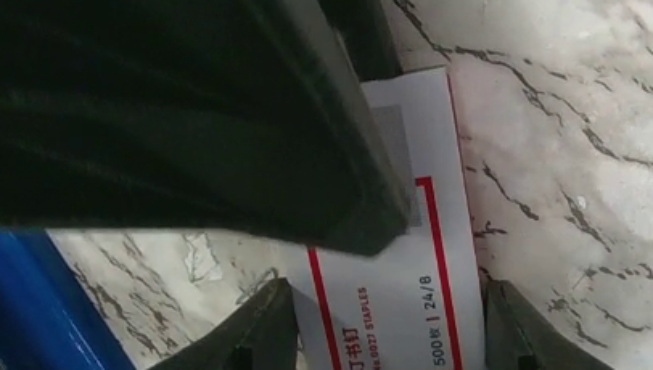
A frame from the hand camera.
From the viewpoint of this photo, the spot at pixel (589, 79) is 0.13 meters away.
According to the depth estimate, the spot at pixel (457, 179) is 0.14 meters from the camera.
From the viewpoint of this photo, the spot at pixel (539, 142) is 0.14 meters away.
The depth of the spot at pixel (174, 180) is 0.10 meters.
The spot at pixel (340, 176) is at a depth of 0.10 meters.
